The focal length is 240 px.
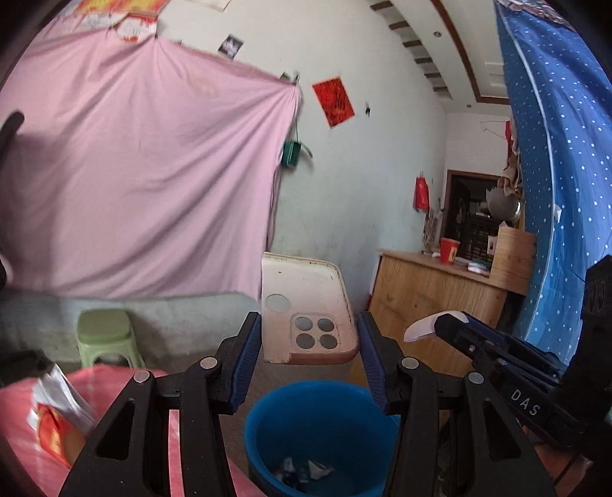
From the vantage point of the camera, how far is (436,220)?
10.107 feet

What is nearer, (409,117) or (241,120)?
(241,120)

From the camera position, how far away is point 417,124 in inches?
84.45

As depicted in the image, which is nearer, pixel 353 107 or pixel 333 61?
pixel 333 61

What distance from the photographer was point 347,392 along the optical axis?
399 mm

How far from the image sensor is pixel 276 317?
108 mm

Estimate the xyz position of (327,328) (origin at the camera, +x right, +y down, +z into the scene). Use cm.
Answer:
(1.0, 3.3, 10.6)

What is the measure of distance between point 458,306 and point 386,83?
2100 millimetres

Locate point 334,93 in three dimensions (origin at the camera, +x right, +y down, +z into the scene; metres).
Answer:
(0.178, -1.089, 1.268)

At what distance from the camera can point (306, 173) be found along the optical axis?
1.280 meters

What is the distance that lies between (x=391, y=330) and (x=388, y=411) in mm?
646

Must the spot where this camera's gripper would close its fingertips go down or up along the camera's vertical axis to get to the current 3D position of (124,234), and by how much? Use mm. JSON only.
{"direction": "up", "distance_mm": 122}

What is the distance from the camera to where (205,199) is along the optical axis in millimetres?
888

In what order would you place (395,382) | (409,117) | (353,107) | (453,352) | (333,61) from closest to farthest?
(395,382)
(453,352)
(333,61)
(353,107)
(409,117)

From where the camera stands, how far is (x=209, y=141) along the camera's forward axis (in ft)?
2.758

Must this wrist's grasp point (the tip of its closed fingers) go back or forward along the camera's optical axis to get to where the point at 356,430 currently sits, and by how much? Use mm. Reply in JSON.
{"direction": "forward", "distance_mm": 249}

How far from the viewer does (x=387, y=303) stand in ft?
2.164

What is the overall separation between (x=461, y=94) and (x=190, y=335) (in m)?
4.231

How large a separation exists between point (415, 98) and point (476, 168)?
1612 mm

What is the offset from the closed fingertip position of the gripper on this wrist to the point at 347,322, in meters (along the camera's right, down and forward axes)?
(0.020, -0.004, -0.021)

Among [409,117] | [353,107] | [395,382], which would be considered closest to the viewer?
[395,382]

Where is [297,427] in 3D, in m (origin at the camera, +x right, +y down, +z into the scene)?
(-0.020, 0.345, 0.391)

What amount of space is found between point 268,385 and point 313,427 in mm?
616

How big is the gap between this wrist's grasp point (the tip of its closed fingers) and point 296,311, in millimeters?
22

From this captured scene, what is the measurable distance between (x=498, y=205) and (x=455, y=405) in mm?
1259

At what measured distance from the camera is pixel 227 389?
6.5 cm

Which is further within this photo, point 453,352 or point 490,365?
point 453,352
